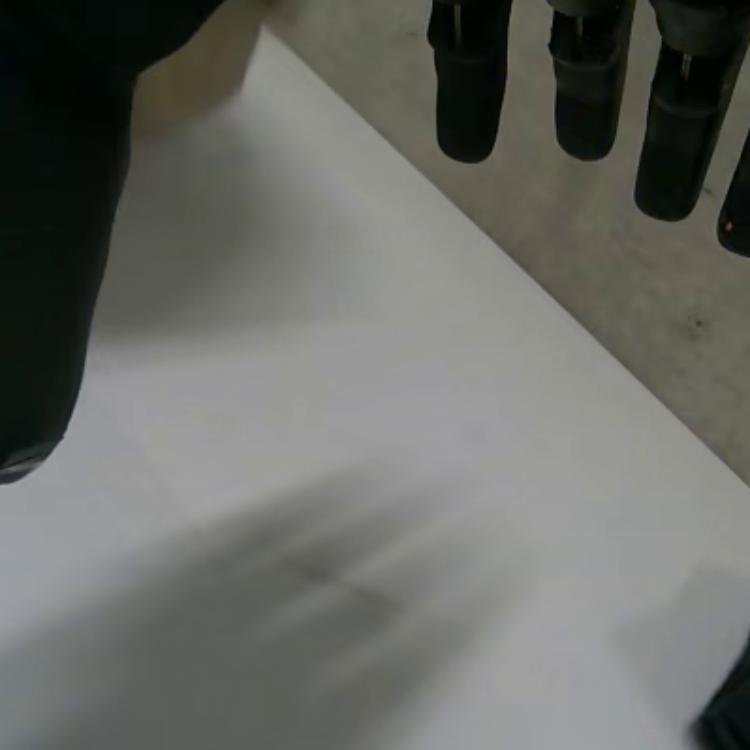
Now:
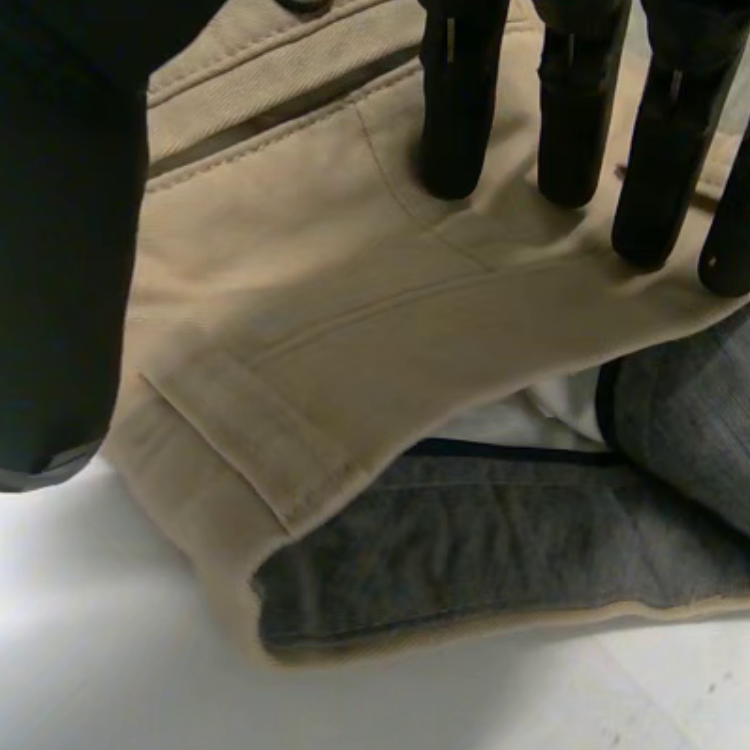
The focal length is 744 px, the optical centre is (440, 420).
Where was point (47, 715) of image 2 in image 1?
out of view
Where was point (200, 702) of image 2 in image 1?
out of view
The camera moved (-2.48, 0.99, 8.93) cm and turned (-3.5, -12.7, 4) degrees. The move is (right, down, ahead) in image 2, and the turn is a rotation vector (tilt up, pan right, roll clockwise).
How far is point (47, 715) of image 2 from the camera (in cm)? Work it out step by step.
Same point in image 1: out of view, so can't triangulate
Estimated depth ~ 10.7 cm
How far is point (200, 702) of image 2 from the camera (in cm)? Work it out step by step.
Same point in image 1: out of view, so can't triangulate
Estimated depth ~ 11.7 cm
